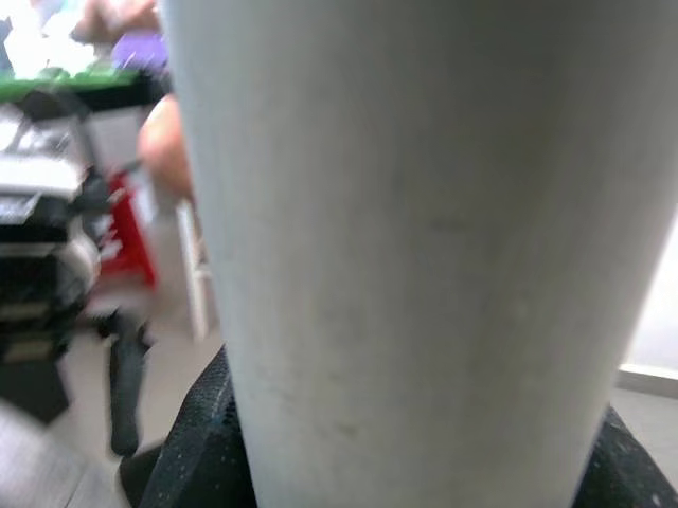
[request] How far is the surface at (x=209, y=405) from me, looking through this camera in inches?
[reply] Roughly 2.6 in
[request] the camera and the surface at (x=436, y=464) more than 1 in apart? Reply YES or NO.
[reply] YES
[request] Looking at this photo, what's the depth of the surface at (x=343, y=425) in inches?
[reply] Roughly 2.3 in
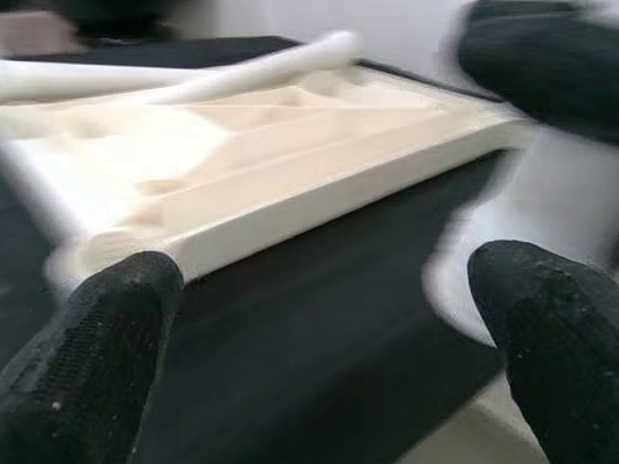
[request] How far is the surface at (x=611, y=328) from me, looking through this camera in inches?
[reply] Roughly 2.6 in
[request] the camera and the surface at (x=147, y=280) more than 1.6 in apart? Reply YES or NO.
[reply] YES
[request] Looking at this photo, what's the depth of the surface at (x=98, y=284) in inches?
[reply] Roughly 3.1 in
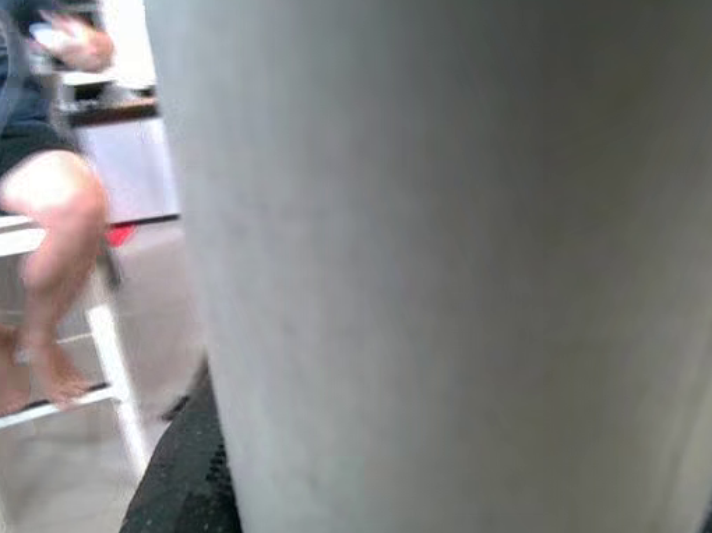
[request] How far is the surface at (x=596, y=222) from me, looking through this camera in inches?
[reply] Roughly 1.8 in
[request] the camera and the surface at (x=647, y=251) more than 3 in apart? Reply YES or NO.
[reply] NO
[request] Looking at this photo, what's the depth of the surface at (x=444, y=493) in inches?
[reply] Roughly 2.4 in
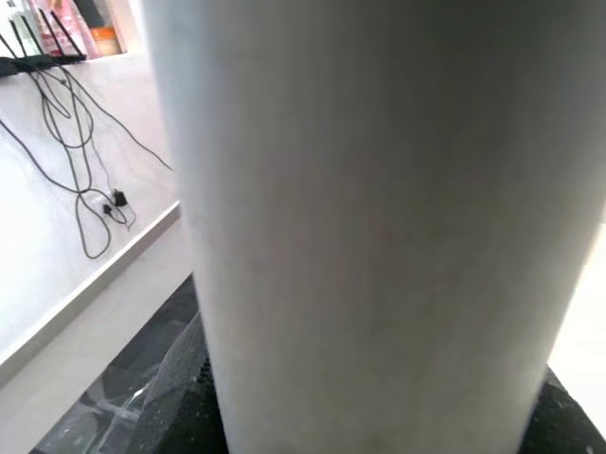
[request] How far is the surface at (x=250, y=374) from me, looking through this camera in inches?
[reply] Roughly 2.4 in
[request] the camera and the surface at (x=206, y=43) more than 3 in apart? Reply YES or NO.
[reply] NO
[request] Looking at this photo, what's the depth of the surface at (x=314, y=248) in inches?
[reply] Roughly 2.0 in
